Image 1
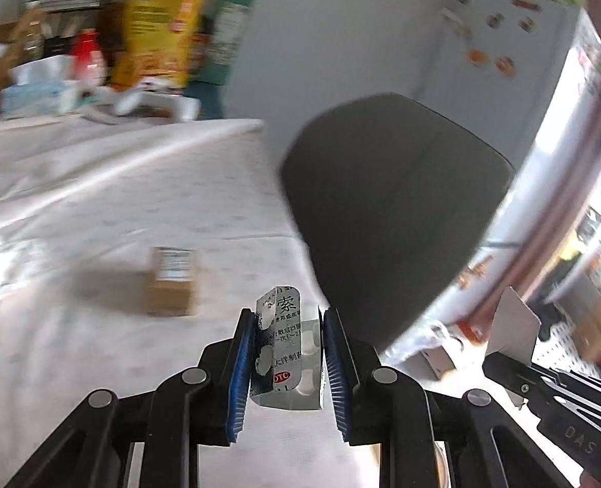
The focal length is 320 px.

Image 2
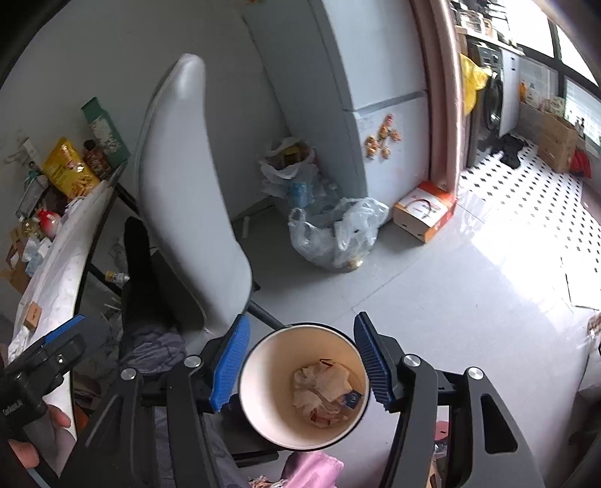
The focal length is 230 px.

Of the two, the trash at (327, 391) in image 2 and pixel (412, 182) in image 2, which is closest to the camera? the trash at (327, 391) in image 2
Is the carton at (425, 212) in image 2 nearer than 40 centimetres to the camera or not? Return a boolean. false
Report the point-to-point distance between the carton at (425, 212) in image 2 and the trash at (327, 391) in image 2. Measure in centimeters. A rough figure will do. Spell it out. seventy-eight centimetres
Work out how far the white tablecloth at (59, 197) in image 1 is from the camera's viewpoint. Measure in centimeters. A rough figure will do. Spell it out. twenty-four centimetres
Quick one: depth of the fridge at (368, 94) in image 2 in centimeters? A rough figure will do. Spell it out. fifty-seven centimetres
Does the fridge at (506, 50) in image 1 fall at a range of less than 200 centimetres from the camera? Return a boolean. true
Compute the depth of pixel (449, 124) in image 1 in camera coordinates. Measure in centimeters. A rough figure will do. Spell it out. fifty-two centimetres
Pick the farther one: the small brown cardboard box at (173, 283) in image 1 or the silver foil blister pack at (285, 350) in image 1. the small brown cardboard box
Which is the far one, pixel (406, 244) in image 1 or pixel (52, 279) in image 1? pixel (406, 244) in image 1
